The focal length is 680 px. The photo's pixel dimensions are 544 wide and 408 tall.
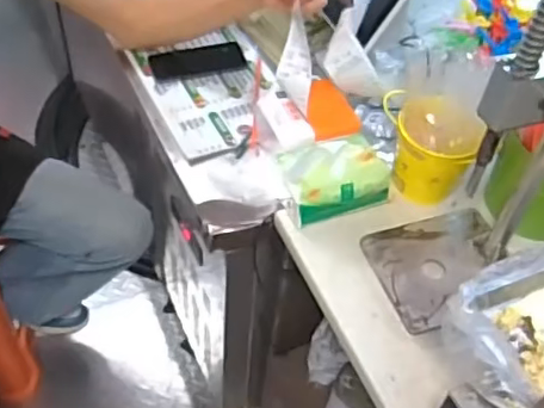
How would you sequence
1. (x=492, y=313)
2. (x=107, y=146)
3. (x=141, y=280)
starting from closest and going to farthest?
1. (x=492, y=313)
2. (x=141, y=280)
3. (x=107, y=146)

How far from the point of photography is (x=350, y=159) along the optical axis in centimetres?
88.0

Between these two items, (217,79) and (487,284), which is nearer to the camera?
(487,284)

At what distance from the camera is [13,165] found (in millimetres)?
1314

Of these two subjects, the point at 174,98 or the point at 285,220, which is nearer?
the point at 285,220

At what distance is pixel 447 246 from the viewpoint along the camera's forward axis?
35.58 inches

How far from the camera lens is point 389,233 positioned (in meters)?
0.896

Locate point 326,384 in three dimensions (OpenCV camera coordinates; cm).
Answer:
(9.1, 30.2, 114.0)

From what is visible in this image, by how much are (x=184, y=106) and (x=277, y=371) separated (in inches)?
19.75

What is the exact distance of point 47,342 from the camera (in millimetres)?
1546

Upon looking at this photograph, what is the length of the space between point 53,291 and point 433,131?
85.3 cm

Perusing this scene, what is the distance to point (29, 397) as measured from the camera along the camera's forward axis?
5.036 feet

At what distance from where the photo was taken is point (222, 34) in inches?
46.98

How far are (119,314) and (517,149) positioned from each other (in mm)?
1162

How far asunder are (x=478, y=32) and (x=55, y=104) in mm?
1432

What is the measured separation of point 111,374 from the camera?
1.559 metres

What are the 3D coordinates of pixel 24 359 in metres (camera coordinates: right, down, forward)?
(-0.553, 0.348, 1.521)

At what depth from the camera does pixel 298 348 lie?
1172 mm

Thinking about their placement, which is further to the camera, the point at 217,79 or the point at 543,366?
the point at 217,79

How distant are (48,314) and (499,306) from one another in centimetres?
101.0

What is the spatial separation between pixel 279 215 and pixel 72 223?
49.7 cm

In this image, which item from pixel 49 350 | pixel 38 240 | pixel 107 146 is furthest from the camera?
pixel 107 146

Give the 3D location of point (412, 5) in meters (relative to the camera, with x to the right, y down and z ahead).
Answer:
(0.246, -0.349, 1.197)
